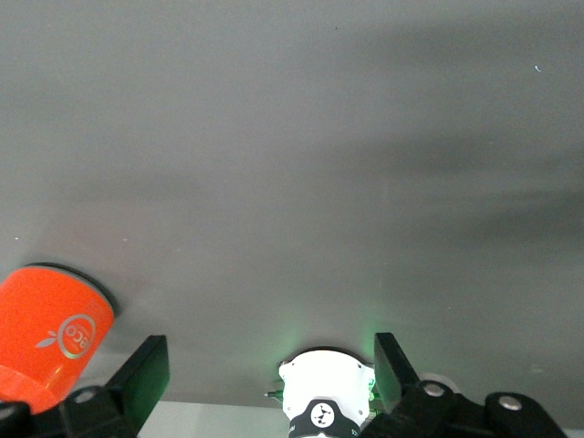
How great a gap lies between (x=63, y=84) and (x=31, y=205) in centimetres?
21.5

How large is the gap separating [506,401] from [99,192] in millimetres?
509

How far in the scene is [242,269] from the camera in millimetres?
541

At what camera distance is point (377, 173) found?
414 millimetres

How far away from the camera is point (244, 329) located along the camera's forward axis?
637mm

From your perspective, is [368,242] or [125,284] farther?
[125,284]

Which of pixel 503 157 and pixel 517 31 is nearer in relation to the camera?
pixel 517 31

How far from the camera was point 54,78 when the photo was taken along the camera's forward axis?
38.7 cm

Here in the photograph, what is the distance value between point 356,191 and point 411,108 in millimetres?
115

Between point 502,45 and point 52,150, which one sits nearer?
point 502,45

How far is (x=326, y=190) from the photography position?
436 mm

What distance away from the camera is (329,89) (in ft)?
1.187

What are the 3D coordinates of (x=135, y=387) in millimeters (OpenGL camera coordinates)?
(-55, -57, -121)

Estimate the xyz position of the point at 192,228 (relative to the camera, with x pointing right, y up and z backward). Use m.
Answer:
(-0.144, -0.008, -0.501)

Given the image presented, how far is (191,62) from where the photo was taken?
36.0 centimetres

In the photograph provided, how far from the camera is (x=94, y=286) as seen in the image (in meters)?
0.606

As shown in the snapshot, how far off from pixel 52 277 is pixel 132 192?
23.0cm
